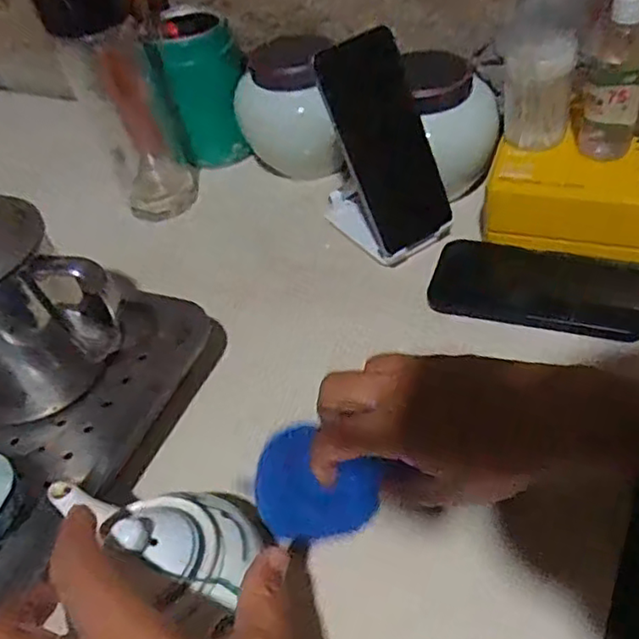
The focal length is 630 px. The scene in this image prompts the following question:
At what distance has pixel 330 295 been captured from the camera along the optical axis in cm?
54.8

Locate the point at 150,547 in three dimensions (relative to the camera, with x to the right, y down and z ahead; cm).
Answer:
(-8.1, 11.0, 30.5)

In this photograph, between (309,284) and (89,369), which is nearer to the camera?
(89,369)

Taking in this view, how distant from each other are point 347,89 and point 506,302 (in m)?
0.23

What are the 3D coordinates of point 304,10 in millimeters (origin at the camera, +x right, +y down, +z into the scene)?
(-11, -301, 666)

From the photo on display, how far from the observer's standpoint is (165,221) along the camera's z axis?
2.189 feet

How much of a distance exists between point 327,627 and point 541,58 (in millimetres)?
432

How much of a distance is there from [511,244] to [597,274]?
0.252 feet

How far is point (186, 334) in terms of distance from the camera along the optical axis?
492 mm

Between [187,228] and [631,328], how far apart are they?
0.43 meters

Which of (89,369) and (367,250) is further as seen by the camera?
(367,250)

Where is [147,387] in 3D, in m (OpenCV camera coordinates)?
(-0.123, 0.051, 0.472)

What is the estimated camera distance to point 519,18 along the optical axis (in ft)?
1.94

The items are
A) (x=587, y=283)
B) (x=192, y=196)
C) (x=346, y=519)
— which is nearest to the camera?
(x=346, y=519)

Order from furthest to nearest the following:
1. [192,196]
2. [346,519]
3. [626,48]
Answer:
[192,196], [626,48], [346,519]

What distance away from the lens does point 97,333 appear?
469 millimetres

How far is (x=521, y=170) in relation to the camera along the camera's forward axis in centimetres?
51.1

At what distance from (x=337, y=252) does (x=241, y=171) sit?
0.19 meters

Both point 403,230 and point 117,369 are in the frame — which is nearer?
point 117,369

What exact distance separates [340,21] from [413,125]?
7.91 inches

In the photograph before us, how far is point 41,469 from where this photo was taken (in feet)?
1.40

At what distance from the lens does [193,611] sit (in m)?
0.31

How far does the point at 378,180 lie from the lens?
0.52 meters
